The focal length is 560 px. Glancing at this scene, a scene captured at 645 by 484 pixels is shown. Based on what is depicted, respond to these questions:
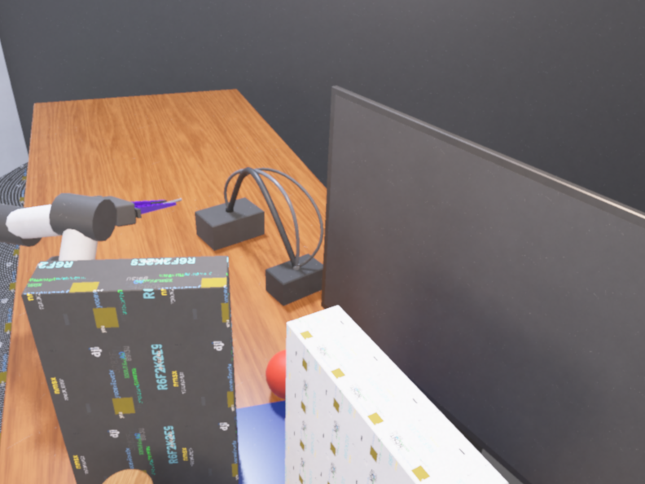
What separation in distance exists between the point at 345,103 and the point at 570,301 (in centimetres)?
35.6

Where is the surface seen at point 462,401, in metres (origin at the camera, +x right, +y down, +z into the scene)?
(0.169, 0.193, 0.681)

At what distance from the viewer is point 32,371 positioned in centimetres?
85.7

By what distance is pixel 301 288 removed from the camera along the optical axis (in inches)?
40.45

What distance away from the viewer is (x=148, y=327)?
0.552 meters

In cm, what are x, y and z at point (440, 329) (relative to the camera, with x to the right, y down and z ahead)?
(14.2, 10.5, 67.7)

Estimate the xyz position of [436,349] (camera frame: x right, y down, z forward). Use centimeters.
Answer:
(14.1, 13.3, 69.3)

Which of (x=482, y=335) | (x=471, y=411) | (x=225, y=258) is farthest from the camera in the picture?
(x=471, y=411)

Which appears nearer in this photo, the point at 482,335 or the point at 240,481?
the point at 482,335

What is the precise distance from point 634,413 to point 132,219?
0.747 metres

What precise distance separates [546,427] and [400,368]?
0.734 ft

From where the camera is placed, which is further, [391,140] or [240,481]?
[240,481]

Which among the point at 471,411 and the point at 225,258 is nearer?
the point at 225,258

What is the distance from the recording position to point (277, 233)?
124.2cm

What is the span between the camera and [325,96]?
285.9 cm

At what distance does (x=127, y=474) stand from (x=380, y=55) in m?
2.436

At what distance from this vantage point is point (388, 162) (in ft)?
2.196

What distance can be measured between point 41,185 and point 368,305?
3.283 ft

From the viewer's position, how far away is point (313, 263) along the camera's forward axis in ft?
3.451

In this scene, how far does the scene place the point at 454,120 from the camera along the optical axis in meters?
2.768

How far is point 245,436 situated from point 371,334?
223 millimetres

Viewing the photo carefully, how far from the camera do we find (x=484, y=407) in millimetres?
651

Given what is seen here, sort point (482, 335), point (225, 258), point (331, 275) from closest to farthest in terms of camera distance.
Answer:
point (225, 258) → point (482, 335) → point (331, 275)
